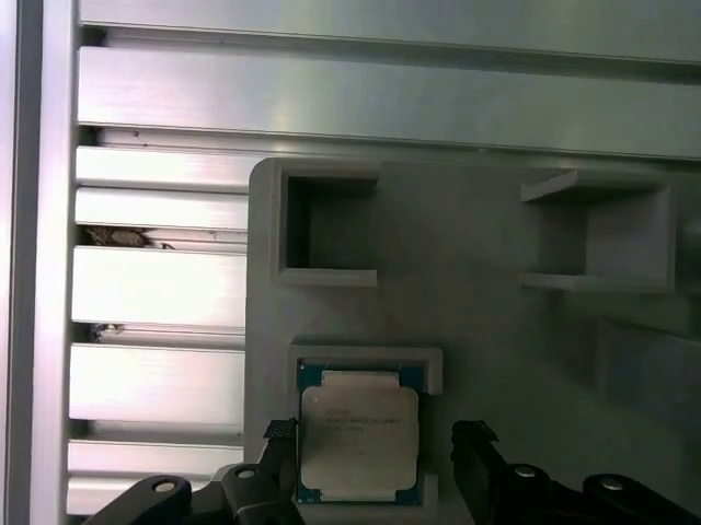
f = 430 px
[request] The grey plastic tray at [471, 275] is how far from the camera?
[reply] 17.2cm.
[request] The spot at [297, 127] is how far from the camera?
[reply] 17.5cm.
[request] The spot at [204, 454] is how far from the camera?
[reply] 17.8cm.
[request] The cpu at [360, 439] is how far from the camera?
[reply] 15.7cm.
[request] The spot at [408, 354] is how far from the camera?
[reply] 15.9cm.
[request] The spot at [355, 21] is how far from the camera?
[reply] 17.4cm.
